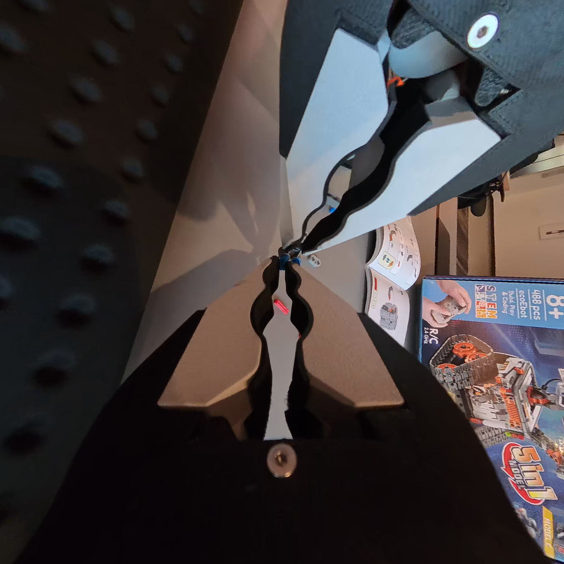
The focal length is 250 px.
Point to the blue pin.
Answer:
[282, 263]

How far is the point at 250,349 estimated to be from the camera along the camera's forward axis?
80 millimetres

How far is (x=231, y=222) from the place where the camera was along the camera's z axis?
17.8 cm

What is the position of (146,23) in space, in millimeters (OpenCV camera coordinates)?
(-66, -126, 125)

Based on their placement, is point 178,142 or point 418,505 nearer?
point 418,505

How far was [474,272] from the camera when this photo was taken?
4.526 metres

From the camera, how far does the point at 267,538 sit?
0.133 feet

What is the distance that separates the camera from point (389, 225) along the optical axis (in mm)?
320

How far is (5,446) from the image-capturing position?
8.5cm

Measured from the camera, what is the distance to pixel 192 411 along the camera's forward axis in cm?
6.3

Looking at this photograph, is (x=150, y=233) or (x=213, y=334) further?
(x=150, y=233)

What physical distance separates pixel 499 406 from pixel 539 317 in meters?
0.126

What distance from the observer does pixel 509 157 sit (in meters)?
0.088

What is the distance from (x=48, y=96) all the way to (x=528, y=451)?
50.7cm

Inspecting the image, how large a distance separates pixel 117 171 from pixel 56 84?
3.4 cm

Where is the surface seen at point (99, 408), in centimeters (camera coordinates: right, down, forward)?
(-7.5, 5.2, 10.4)

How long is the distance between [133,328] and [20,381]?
3.8cm

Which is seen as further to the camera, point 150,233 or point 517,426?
point 517,426
